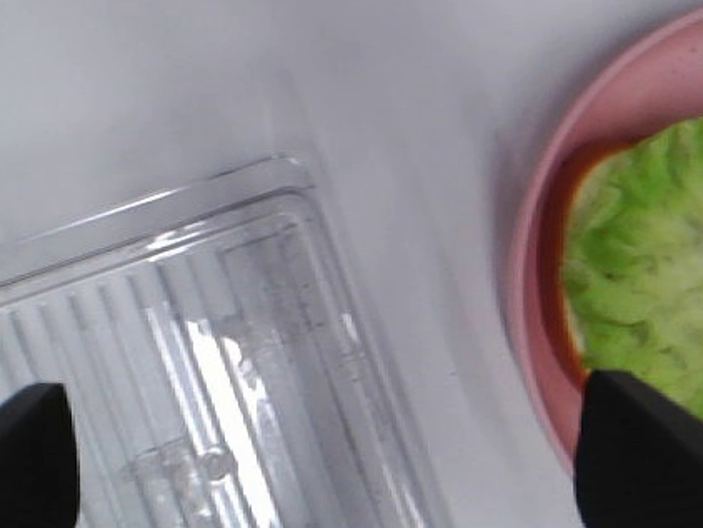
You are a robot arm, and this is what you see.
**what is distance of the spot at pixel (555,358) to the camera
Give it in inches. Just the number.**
12

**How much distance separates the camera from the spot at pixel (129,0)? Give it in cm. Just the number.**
29

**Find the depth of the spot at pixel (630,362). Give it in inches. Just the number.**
11

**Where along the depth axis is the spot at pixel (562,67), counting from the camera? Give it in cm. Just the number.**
30

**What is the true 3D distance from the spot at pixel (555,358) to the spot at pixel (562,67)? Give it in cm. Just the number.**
11

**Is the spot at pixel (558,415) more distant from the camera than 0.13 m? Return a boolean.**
true

